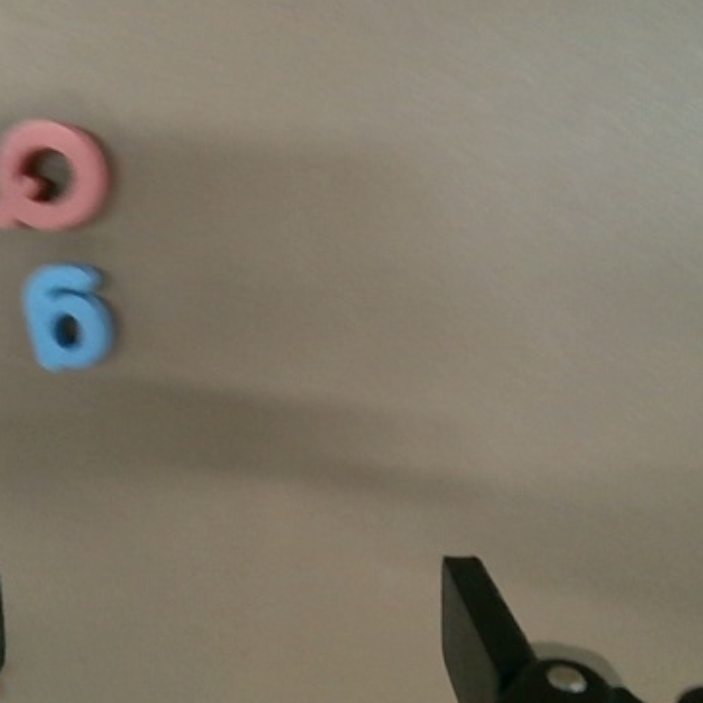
The gripper, to aim squarely at the pink Q-shaped letter located at 24,205, must move in the image up.
Counting only the direction the gripper points, the pink Q-shaped letter located at 24,205 is ahead of the jaw tips by 74 mm.
The pink Q-shaped letter located at 24,205 lies to the gripper's left.
